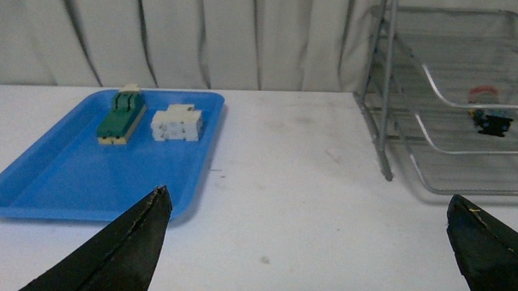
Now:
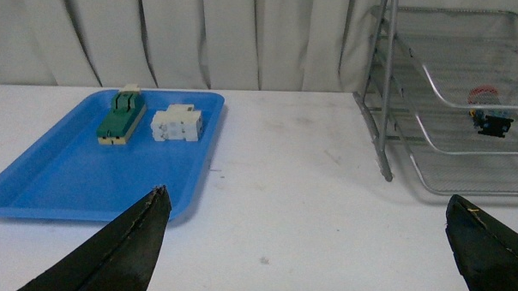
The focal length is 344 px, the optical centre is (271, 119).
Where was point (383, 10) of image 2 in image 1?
[383, 10]
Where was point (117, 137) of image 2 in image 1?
[118, 137]
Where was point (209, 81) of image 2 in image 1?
[209, 81]
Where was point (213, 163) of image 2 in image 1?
[213, 163]
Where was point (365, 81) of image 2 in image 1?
[365, 81]
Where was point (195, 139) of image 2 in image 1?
[195, 138]
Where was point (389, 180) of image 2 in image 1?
[389, 179]
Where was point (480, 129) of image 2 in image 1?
[480, 129]
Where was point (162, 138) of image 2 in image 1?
[162, 138]
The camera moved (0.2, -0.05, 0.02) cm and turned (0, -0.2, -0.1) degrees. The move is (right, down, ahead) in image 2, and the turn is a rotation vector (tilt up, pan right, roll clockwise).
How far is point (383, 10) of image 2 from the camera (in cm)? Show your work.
In image 1: (383, 10)
Lens distortion: small
Corrected for the turn = (383, 10) rotated by (0, 0.2, 0.1) degrees = (385, 10)
Shift in x = 385 − 383 = 2 px, too small to triangulate
Depth by eye ≈ 56.7 cm
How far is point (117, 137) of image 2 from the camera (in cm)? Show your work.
In image 1: (118, 137)
Lens distortion: small
Corrected for the turn = (118, 137) rotated by (0, 0.2, 0.1) degrees = (119, 137)
Shift in x = 119 − 117 = 2 px, too small to triangulate
Depth by eye ≈ 56.4 cm
